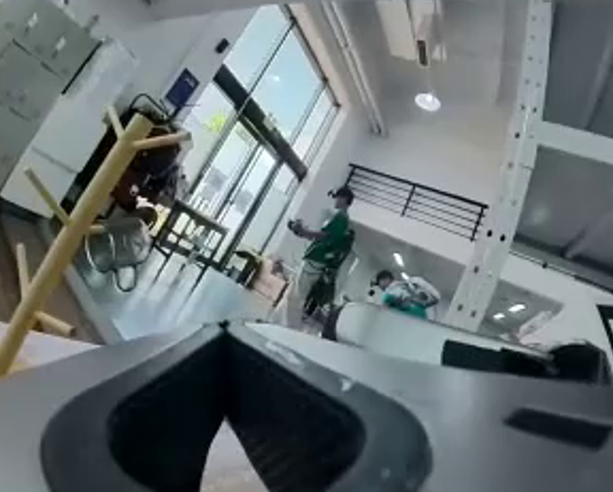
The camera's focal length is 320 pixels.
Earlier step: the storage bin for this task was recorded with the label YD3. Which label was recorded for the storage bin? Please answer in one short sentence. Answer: The storage bin was recorded with the label YD3.
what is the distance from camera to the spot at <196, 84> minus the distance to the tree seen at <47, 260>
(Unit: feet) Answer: Roughly 10.5 ft farther from the camera.
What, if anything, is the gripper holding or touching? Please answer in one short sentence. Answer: The gripper does not appear to be holding or touching anything.
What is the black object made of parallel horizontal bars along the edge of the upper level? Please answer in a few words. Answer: A black metal railing
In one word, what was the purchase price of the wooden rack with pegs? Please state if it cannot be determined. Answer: Unknown
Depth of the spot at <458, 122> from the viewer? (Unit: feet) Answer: It's about 22.2 ft away.
